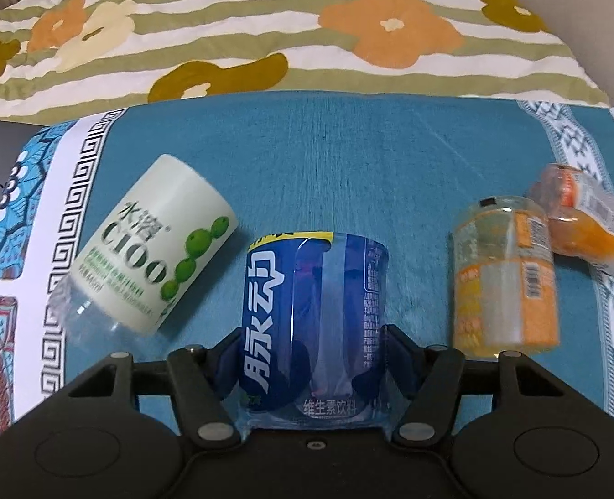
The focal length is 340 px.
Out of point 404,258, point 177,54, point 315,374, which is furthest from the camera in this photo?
point 177,54

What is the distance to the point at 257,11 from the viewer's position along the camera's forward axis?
0.578 metres

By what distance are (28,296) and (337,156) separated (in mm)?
265

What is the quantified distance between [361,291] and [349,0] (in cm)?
72.2

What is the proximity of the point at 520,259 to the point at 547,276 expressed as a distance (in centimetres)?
1.8

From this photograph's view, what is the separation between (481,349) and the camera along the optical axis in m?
0.139

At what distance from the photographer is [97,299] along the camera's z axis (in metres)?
0.139

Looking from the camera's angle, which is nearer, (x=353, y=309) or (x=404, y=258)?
(x=353, y=309)

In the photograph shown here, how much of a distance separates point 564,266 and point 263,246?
0.218 m

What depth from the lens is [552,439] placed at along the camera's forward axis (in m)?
0.047

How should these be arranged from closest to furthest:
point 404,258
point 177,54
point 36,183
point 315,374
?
1. point 315,374
2. point 404,258
3. point 36,183
4. point 177,54

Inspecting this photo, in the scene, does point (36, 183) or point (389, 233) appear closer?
point (389, 233)

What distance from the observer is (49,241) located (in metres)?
0.217

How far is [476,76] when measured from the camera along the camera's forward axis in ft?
1.621

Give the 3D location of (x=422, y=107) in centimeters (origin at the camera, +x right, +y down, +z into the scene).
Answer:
(9.3, -11.7, 25.1)

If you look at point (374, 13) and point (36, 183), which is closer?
point (36, 183)

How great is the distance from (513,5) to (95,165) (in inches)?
38.56

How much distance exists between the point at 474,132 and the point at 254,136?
0.573 ft

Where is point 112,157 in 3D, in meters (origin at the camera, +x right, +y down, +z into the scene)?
(-0.161, -0.076, 0.241)

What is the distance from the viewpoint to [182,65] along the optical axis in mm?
536

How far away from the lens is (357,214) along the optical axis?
0.216m

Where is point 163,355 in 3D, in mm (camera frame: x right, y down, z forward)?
(-88, 64, 187)

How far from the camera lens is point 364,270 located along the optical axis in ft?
0.414
